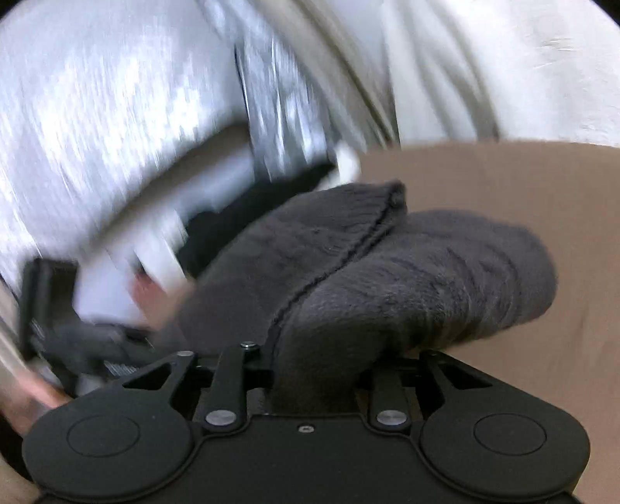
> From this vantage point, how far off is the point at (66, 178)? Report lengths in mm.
~787 mm
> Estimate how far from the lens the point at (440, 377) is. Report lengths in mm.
~73 mm
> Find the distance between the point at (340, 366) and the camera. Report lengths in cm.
~9.0 cm
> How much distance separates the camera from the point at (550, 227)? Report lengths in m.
~0.274 m
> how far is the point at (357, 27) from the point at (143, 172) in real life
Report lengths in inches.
~45.7 in
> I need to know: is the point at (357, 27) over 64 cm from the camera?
yes
